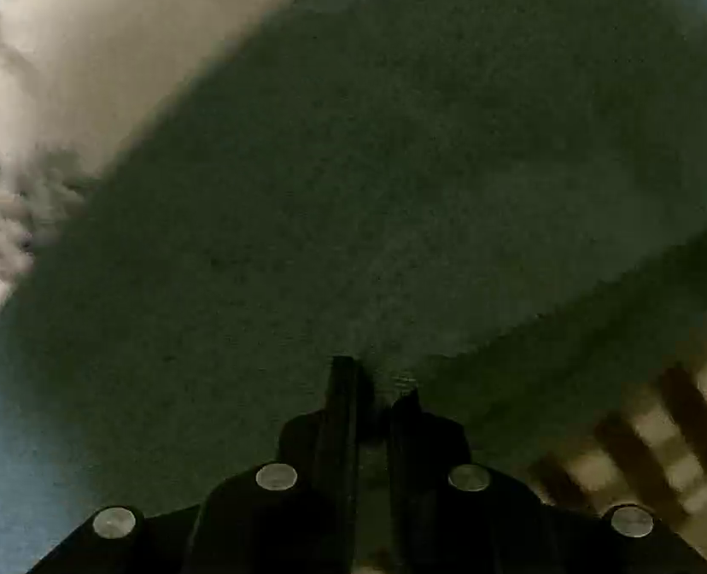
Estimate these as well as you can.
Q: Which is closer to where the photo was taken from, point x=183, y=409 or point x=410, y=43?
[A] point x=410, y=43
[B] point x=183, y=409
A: A
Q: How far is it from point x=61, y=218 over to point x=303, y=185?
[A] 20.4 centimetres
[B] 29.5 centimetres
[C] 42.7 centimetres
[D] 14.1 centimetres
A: D
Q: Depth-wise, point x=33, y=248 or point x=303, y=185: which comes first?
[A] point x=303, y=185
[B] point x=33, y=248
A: A
